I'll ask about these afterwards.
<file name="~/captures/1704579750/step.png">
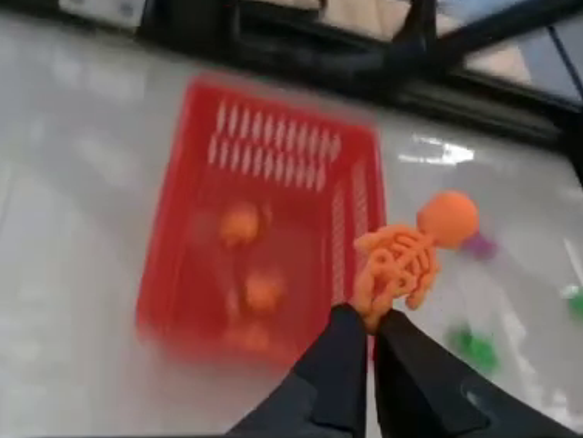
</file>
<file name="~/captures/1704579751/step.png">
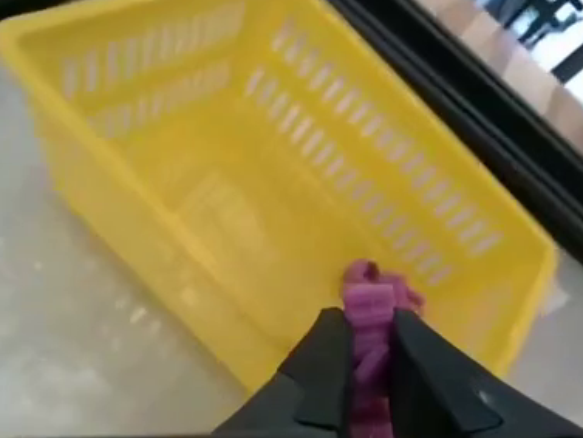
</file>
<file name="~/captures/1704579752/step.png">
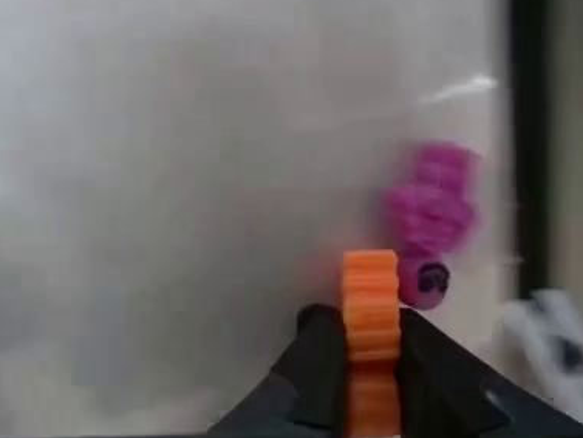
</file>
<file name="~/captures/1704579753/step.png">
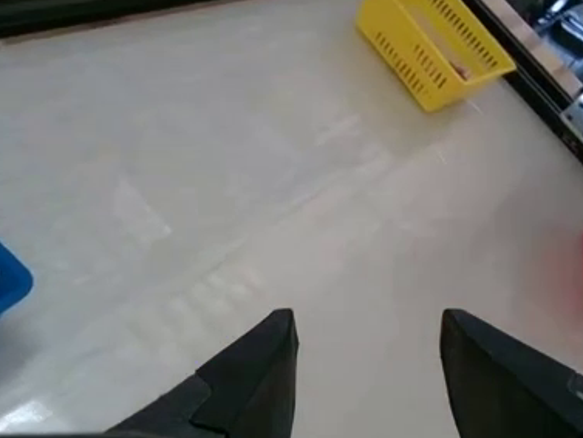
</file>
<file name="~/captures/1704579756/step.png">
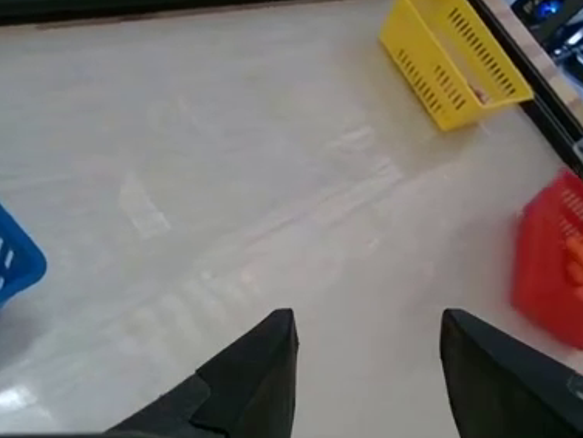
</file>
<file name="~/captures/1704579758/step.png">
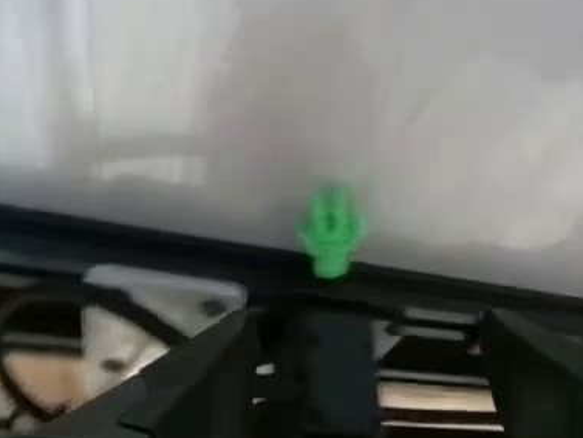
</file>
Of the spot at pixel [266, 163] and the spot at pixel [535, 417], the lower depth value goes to the spot at pixel [535, 417].
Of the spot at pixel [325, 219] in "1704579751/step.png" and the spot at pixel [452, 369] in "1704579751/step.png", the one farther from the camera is the spot at pixel [325, 219] in "1704579751/step.png".
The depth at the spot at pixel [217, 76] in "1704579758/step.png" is 15.5 cm.
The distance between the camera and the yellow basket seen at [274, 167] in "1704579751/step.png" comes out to 21.1 cm.
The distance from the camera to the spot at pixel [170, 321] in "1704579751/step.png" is 16.3 cm.
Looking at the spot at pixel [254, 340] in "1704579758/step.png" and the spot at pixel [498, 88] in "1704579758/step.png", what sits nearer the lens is the spot at pixel [254, 340] in "1704579758/step.png".
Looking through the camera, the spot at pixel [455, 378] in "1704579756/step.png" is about 9.3 cm away.
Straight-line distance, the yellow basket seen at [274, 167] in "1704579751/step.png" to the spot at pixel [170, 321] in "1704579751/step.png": 7.9 cm.
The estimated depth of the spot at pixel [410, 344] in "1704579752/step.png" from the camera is 8.6 cm.
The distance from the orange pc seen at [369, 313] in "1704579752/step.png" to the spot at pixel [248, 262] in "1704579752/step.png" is 2.7 cm.
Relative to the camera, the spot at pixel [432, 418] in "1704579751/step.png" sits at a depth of 6.6 cm.
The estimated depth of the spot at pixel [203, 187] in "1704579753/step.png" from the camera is 34.8 cm.
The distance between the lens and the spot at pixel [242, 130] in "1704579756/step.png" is 38.6 cm.
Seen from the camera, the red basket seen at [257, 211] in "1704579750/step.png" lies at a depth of 31.2 cm.
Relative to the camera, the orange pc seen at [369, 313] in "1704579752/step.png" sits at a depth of 9.4 cm.
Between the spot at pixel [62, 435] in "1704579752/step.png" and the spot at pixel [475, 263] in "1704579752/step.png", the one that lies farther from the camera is the spot at pixel [475, 263] in "1704579752/step.png".
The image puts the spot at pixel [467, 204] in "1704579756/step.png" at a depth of 48.1 cm.
